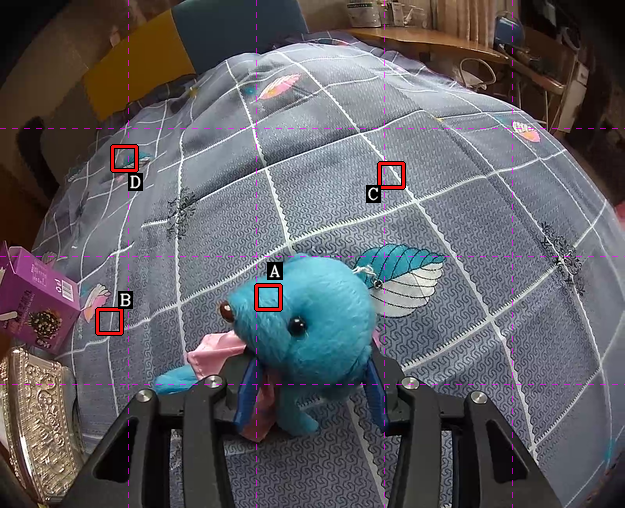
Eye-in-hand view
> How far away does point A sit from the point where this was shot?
about 9.7 cm
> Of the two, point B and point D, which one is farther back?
point D
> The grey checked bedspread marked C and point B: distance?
about 30.9 cm
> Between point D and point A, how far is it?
about 50.3 cm
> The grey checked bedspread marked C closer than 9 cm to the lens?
no
